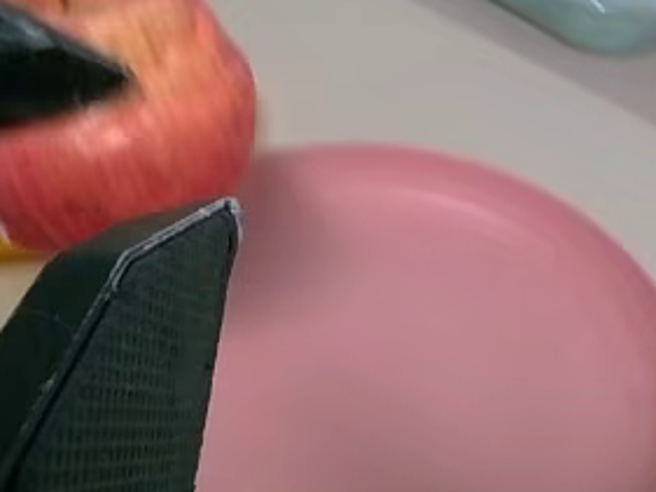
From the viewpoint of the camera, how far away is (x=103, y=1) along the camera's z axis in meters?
0.224

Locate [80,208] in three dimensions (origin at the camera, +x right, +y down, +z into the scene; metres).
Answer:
(-0.057, -0.009, 0.225)

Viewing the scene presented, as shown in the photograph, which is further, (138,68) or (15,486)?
(138,68)

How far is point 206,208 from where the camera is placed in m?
0.098

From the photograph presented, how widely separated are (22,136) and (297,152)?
175 millimetres

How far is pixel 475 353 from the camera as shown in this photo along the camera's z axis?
12.44 inches

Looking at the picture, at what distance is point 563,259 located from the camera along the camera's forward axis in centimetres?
35.0

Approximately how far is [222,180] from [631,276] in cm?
17.8

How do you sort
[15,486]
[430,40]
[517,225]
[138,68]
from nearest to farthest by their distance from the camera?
[15,486] < [138,68] < [517,225] < [430,40]

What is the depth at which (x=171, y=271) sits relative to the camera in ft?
0.285

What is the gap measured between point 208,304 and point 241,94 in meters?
0.152

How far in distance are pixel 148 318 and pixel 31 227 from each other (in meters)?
0.159

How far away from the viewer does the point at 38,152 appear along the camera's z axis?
0.214 meters

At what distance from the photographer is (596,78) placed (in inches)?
20.08

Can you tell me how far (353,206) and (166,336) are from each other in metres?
0.288

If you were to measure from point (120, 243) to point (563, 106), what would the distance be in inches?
16.77

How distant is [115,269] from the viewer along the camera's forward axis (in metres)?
0.078

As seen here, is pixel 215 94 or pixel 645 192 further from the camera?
pixel 645 192

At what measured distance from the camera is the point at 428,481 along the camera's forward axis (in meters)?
0.270

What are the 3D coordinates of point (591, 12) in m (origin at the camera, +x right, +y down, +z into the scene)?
(0.165, -0.146, 0.554)

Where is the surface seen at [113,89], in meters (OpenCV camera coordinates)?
(-0.048, -0.035, 0.214)

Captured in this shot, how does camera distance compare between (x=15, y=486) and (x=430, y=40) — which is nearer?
(x=15, y=486)

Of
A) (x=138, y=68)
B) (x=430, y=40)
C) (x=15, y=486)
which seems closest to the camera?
(x=15, y=486)
